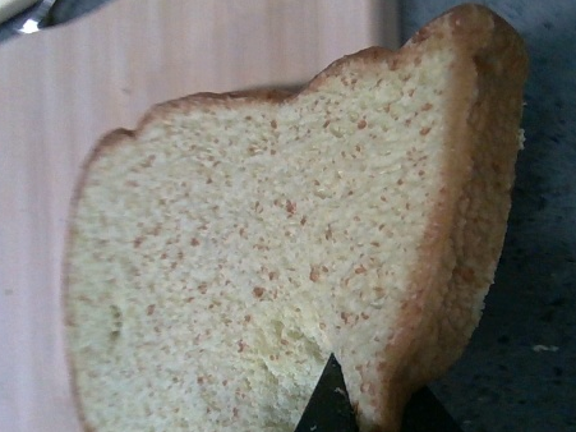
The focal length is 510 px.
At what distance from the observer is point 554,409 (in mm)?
110

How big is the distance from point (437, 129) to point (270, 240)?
0.044 metres

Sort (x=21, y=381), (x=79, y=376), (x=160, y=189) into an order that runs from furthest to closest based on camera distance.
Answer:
(x=21, y=381), (x=79, y=376), (x=160, y=189)

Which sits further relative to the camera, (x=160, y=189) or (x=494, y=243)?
(x=160, y=189)

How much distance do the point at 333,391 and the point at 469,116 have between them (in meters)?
0.048

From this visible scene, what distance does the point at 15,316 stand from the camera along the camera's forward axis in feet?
0.721

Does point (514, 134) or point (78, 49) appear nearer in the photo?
point (514, 134)

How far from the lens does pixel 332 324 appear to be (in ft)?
0.292

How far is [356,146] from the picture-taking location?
9.3cm

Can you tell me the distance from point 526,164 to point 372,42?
47 mm

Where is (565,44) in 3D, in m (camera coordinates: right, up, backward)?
(0.061, 0.038, -0.111)

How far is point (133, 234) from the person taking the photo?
14.4 centimetres

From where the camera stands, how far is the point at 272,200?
110mm

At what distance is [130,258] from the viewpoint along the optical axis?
0.144 metres

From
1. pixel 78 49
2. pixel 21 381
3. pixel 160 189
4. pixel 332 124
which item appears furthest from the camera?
pixel 21 381

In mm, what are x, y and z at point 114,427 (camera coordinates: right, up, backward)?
(-50, -61, -145)

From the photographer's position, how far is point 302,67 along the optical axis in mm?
133

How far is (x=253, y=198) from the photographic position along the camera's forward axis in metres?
0.114

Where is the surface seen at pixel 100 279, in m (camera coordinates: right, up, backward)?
(-0.056, -0.019, -0.153)

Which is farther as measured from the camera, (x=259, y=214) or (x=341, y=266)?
(x=259, y=214)

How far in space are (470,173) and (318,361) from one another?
0.045 metres

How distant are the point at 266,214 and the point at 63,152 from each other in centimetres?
12.1

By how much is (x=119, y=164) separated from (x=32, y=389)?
123mm
